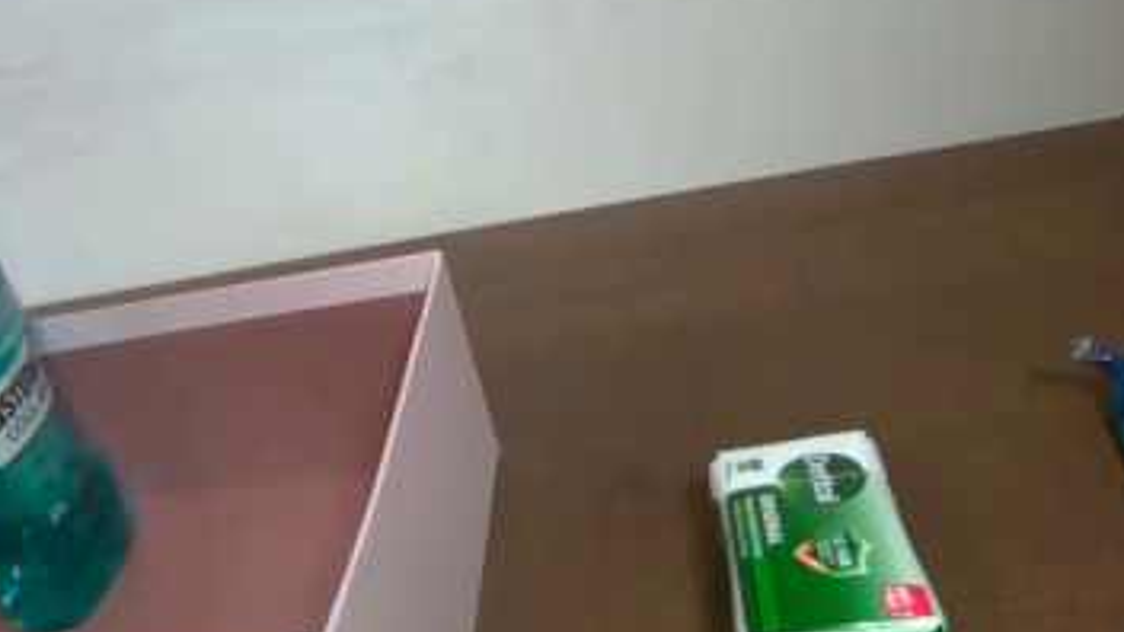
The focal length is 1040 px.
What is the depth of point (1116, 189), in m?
0.526
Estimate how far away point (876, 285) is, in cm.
48.8
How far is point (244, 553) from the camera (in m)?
0.403
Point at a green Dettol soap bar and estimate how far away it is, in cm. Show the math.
Pixel: (835, 604)
Edge pixels: (731, 578), (911, 549)
Span in the image = sqrt((911 - 731)^2 + (578 - 549)^2) = 182 px
True span: about 5.3 cm
Distance from the camera = focal length * true span / span in the image = 1040 * 5.3 / 182 = 30.3 cm
